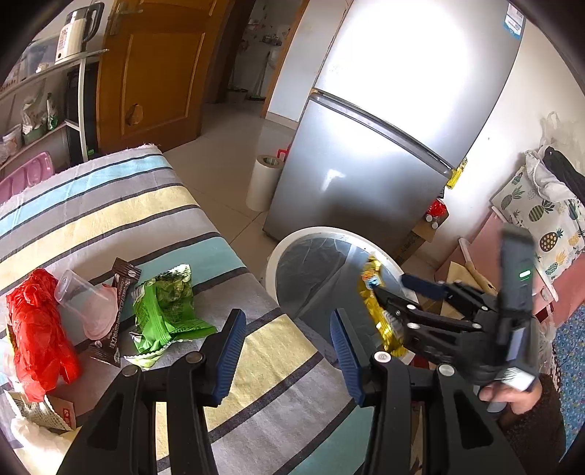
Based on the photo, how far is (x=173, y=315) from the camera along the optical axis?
0.463 feet

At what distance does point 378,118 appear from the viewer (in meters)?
0.503

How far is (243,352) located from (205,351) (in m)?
0.083

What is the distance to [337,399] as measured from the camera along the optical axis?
0.151 metres

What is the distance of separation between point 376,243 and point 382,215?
114 mm

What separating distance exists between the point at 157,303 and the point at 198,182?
112.8cm

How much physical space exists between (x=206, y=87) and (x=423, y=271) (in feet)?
6.107

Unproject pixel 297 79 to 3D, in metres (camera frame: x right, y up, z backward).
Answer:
(0.072, 1.826, -1.800)

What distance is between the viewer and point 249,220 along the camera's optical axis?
1012 mm

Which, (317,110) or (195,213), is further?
(317,110)

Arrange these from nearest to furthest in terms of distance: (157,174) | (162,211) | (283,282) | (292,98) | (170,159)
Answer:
1. (162,211)
2. (157,174)
3. (283,282)
4. (170,159)
5. (292,98)

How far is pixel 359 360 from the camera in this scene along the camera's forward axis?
0.247 ft

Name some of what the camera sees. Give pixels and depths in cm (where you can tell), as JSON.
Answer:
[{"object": "silver fridge", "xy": [383, 127], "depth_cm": 51.0}, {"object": "red plastic bag", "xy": [36, 329]}, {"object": "bin", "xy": [288, 249], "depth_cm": 31.2}, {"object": "green snack bag", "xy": [165, 311]}, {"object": "gold wrapper", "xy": [381, 314], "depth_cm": 19.7}, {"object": "white paper roll", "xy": [263, 182], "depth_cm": 94.5}]

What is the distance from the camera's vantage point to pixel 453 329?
13.7cm

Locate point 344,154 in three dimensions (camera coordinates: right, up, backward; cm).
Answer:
(16.0, 30.0, -60.4)

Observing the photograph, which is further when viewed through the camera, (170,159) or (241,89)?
(241,89)

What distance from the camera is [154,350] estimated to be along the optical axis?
0.107 meters

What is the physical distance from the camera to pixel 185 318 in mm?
148
